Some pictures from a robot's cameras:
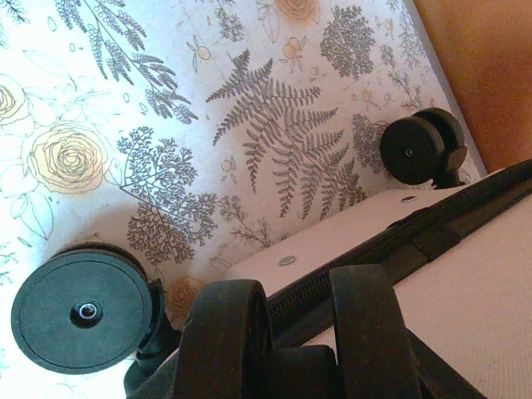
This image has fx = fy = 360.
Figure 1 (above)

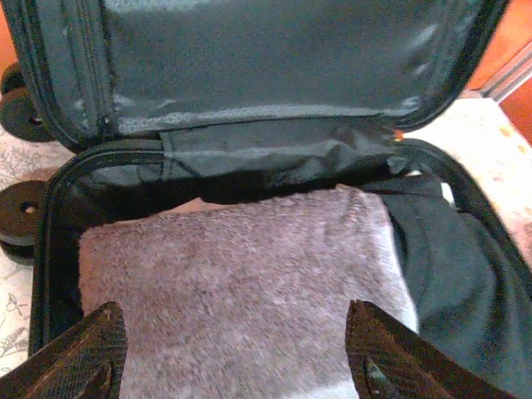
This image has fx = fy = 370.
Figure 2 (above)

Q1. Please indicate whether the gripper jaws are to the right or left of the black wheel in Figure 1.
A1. left

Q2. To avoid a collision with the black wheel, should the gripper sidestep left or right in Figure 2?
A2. right

